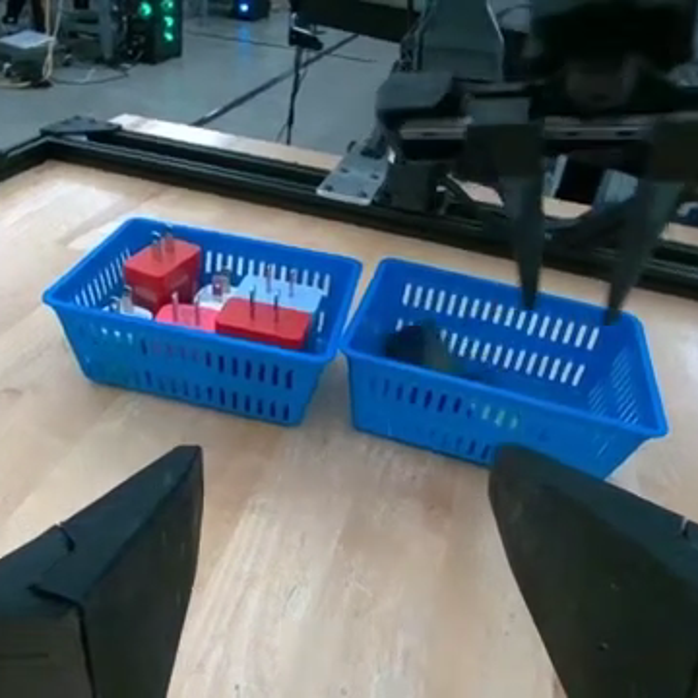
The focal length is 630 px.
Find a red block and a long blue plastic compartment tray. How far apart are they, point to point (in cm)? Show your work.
Red block: pixel (270, 322), depth ~ 31.8 cm
Long blue plastic compartment tray: pixel (239, 377), depth ~ 32.0 cm
Offset in the image plane ~ 3.2 cm
Depth offset = 32.0 - 31.8 = 0.2 cm
Total distance = sqrt(offset in the image plane**2 + depth offset**2) = sqrt(3.2**2 + 0.2**2) = 3.2 cm
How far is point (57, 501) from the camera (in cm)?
28.5
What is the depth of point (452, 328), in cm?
38.5
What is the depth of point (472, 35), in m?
0.458
